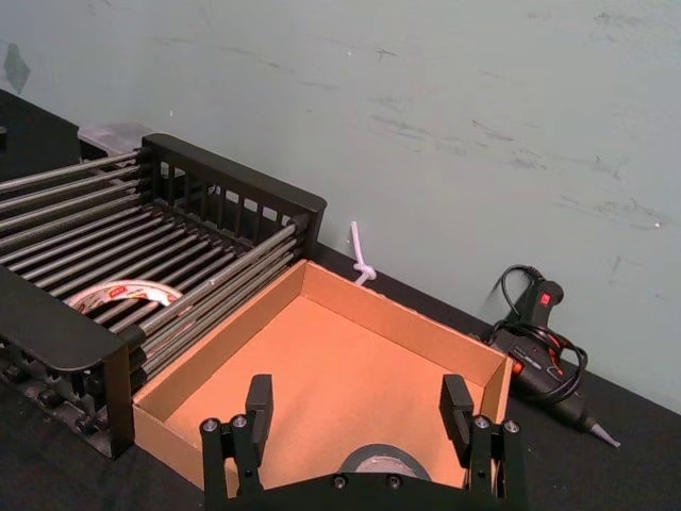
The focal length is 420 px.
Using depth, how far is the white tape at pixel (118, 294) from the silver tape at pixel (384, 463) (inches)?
Around 9.5 in, point to point.
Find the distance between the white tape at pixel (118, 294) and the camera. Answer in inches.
Looks like 13.2 in.
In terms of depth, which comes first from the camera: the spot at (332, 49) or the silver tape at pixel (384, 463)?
the silver tape at pixel (384, 463)
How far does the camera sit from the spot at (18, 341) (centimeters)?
Around 19.7 cm.
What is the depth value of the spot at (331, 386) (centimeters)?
Its depth is about 32.9 cm.
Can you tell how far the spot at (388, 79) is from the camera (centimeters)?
About 40.9 cm.
